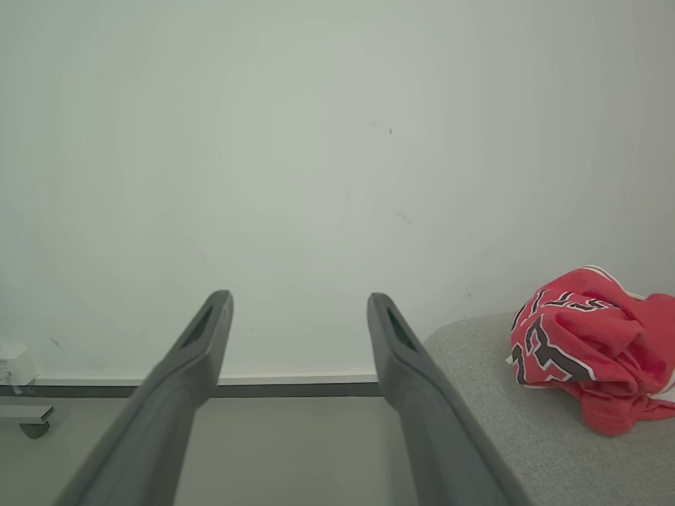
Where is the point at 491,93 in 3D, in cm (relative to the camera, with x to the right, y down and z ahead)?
(25.9, -26.9, 62.4)

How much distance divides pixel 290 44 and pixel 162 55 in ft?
0.775

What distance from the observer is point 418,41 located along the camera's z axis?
0.602 meters

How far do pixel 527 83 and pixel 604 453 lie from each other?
0.572m

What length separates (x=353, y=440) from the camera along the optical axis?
70.0 centimetres

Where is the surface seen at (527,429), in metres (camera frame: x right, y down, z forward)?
(0.167, 0.156, 0.303)

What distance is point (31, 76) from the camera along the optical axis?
0.623 metres

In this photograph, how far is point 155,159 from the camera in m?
0.669

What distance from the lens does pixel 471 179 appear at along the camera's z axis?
2.193ft

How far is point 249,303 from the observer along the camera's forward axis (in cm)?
75.9

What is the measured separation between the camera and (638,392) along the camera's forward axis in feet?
0.878

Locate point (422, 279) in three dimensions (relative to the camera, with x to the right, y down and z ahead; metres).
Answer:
(0.172, 0.056, 0.731)

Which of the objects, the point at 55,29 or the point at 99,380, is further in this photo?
the point at 99,380

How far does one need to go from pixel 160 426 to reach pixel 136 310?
0.850 meters

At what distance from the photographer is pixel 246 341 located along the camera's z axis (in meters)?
0.790

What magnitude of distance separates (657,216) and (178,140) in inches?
36.08

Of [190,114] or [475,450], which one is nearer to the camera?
[475,450]

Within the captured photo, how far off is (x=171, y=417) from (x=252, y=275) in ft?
2.271

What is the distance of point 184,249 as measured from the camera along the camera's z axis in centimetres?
72.4

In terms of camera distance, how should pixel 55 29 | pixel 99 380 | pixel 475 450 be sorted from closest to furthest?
pixel 475 450 < pixel 55 29 < pixel 99 380

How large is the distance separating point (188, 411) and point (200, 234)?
0.698 meters

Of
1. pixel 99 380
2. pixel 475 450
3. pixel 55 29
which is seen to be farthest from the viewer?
pixel 99 380

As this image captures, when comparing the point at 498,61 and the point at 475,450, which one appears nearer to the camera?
the point at 475,450
